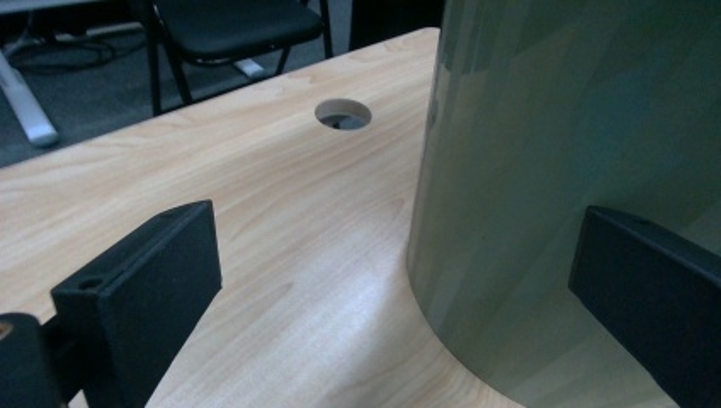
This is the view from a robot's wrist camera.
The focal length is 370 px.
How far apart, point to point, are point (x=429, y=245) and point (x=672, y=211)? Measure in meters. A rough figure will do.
0.10 m.
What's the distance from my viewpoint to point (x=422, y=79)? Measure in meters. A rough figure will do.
0.38 m.
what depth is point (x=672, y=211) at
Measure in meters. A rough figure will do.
0.08 m.
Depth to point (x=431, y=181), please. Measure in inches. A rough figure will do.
6 in.
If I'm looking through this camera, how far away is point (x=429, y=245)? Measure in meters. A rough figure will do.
0.17 m.
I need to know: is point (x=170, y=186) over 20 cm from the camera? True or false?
True.
